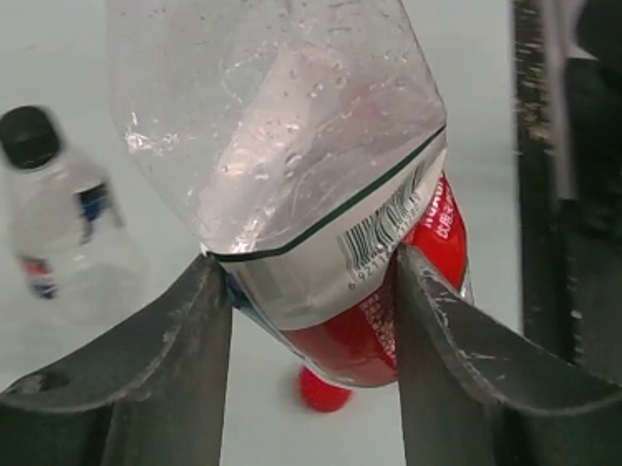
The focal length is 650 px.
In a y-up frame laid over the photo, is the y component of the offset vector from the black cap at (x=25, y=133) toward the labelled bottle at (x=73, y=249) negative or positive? negative
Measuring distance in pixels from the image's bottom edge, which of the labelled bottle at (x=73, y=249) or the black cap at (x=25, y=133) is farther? the black cap
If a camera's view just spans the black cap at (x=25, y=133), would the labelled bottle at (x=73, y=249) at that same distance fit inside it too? no
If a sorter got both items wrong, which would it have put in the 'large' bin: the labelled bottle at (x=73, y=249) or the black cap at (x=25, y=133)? the black cap
